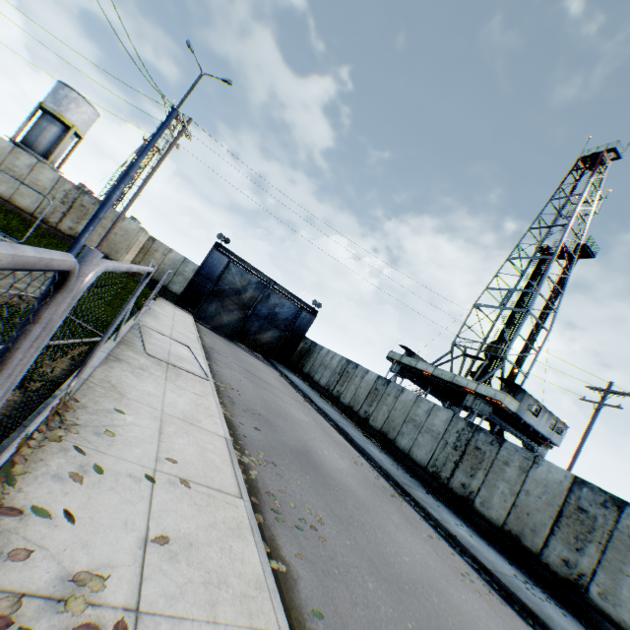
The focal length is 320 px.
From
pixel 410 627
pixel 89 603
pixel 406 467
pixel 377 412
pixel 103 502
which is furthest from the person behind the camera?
pixel 377 412

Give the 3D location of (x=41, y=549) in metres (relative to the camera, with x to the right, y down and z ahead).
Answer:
(-2.07, 1.78, 2.39)

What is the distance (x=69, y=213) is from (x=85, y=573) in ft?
75.0

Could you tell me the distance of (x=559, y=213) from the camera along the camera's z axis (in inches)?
1244

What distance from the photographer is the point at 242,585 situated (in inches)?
124

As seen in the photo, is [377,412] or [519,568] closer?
[519,568]

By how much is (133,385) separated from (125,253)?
58.0 feet

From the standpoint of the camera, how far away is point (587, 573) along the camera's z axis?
29.1 ft

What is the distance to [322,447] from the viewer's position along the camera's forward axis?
10781 millimetres

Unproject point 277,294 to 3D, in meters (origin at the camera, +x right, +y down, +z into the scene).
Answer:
(-3.42, -1.82, 28.42)

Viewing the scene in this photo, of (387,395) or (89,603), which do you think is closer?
(89,603)

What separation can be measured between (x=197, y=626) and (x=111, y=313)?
10008 mm

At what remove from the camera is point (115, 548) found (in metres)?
2.74

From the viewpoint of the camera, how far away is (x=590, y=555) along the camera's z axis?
9.02 meters

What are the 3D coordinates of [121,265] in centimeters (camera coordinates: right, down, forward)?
(-122, -31, 199)

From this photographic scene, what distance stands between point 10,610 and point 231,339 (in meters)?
25.8

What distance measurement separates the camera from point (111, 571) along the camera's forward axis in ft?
8.34

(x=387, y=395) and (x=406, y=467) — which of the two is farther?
(x=387, y=395)

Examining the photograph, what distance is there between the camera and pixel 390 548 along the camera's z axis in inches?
252

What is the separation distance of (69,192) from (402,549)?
24153mm

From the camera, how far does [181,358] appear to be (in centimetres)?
1020

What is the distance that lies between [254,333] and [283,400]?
45.8 feet

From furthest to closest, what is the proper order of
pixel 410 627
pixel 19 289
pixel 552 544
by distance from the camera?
1. pixel 552 544
2. pixel 19 289
3. pixel 410 627
